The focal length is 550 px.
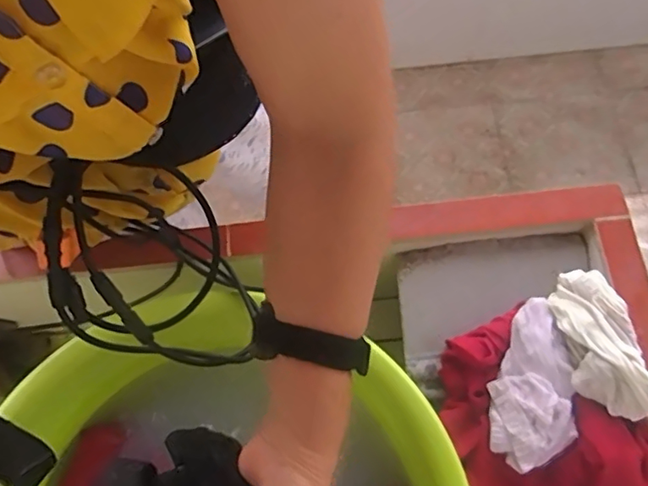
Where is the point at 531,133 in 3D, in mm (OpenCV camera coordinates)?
(515, -273, 1346)

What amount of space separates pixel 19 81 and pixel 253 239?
29.0cm

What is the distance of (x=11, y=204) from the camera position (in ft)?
1.305

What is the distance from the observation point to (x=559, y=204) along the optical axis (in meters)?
0.509

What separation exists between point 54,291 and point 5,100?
0.451ft

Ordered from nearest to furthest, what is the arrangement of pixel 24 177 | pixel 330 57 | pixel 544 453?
pixel 330 57 < pixel 24 177 < pixel 544 453

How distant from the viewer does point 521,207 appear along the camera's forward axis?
519 millimetres

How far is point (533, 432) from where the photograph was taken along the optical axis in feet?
1.450

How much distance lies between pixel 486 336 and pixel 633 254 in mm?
155

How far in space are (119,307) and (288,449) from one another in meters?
0.144

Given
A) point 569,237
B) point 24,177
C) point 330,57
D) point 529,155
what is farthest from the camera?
point 529,155

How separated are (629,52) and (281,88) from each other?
1.329 metres

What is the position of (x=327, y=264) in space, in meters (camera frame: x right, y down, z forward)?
(0.002, 0.013, 0.324)

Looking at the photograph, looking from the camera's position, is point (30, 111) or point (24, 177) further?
point (24, 177)

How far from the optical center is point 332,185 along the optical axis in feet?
1.018

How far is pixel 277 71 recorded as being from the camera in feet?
0.885

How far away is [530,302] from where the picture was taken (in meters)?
0.481

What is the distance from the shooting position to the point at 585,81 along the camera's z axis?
1.335m

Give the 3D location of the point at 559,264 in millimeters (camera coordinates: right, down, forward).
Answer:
(229, 20, 529)

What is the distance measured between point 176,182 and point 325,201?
0.543 feet

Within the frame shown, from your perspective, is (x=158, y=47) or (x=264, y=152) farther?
(x=264, y=152)

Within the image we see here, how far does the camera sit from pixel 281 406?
362 mm

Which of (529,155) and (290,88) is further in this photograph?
(529,155)
